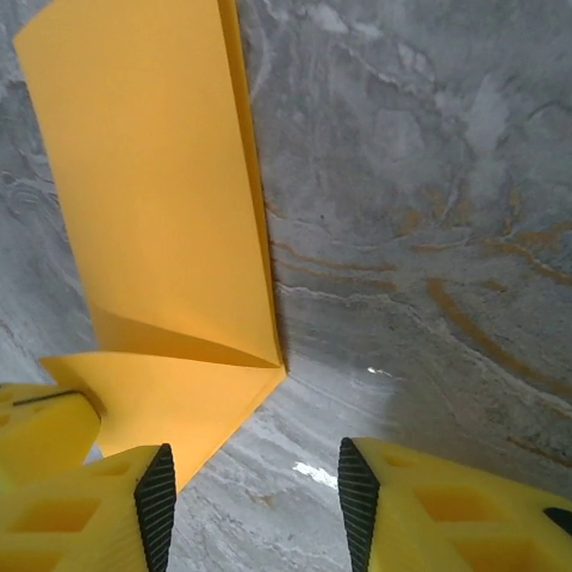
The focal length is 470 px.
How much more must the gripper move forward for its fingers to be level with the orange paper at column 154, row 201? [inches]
Roughly 2.1 inches ahead of the tips.
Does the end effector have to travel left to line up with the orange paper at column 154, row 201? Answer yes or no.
Yes.
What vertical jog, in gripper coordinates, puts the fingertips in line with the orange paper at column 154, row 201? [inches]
Move 1.6 inches up.
